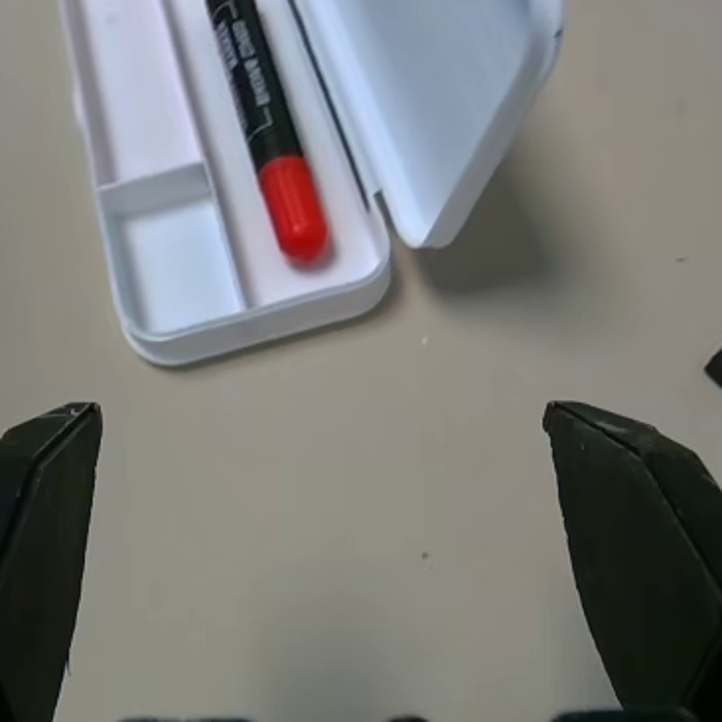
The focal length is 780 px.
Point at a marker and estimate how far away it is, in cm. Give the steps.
Location: (285, 174)
Endpoints: (242, 125), (289, 109)
Size in the image = √((289 − 242)² + (125 − 109)²) = 50 px
Physical size ≈ 1.6 cm
Depth = focal length × physical size ÷ size in the image = 780 × 1.6 ÷ 50 = 25.0 cm
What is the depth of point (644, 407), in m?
0.215
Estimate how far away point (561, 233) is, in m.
0.242
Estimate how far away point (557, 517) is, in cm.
20.5
